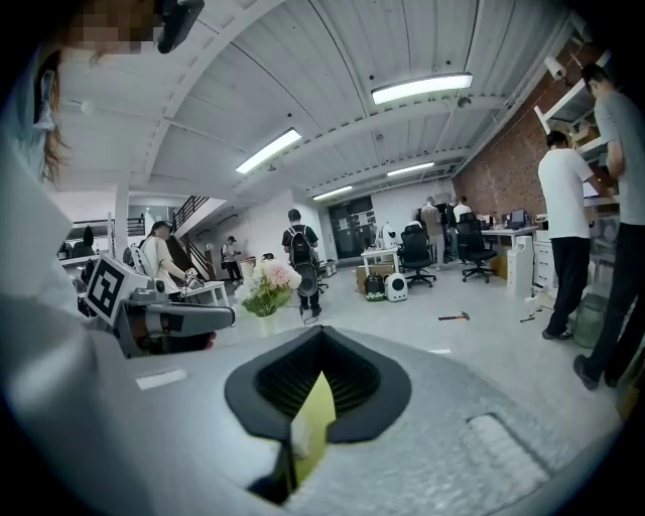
the spot at 434,144 z distance from camera ... 2.61 meters
the spot at 252,282 z distance from camera ... 0.33 meters
the spot at 285,278 z distance from camera ... 0.34 meters
the spot at 273,198 z distance from camera ... 4.18 meters
the spot at 412,243 z distance from camera ... 2.67 meters
the spot at 279,166 z distance from camera ... 2.52 meters
